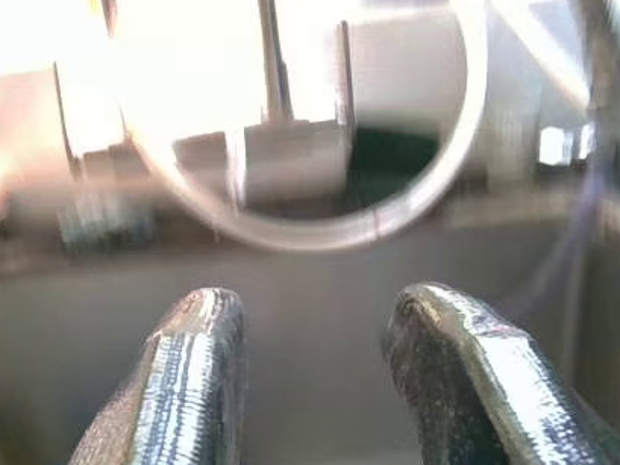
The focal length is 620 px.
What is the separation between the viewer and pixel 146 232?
0.41 m

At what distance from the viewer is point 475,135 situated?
0.42 metres

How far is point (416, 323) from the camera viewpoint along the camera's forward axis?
0.294ft

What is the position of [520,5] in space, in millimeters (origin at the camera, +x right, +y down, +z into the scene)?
(141, -152, 420)

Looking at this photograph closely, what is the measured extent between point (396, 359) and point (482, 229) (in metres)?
0.33

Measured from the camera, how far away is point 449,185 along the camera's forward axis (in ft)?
1.34

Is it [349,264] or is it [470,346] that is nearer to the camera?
[470,346]

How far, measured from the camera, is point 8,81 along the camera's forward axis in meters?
0.41

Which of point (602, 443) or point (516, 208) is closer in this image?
point (602, 443)

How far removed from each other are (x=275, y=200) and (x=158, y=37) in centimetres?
13.7

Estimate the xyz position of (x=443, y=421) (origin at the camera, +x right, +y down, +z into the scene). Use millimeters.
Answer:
(17, 25, 78)

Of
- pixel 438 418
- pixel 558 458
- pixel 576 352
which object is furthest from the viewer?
pixel 576 352

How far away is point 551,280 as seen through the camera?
43.2cm

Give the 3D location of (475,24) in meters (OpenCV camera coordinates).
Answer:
(0.112, -0.141, 0.424)

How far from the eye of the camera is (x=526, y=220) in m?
0.41

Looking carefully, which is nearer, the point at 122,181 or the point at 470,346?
the point at 470,346

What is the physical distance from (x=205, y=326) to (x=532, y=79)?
0.39 meters

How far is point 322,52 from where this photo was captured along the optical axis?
0.40m

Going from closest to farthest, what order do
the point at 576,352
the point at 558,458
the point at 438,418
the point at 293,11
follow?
the point at 558,458
the point at 438,418
the point at 293,11
the point at 576,352

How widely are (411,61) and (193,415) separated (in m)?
0.40

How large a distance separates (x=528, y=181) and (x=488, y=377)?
1.298 feet

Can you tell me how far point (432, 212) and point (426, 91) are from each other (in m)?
0.09

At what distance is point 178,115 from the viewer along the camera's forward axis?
403 mm
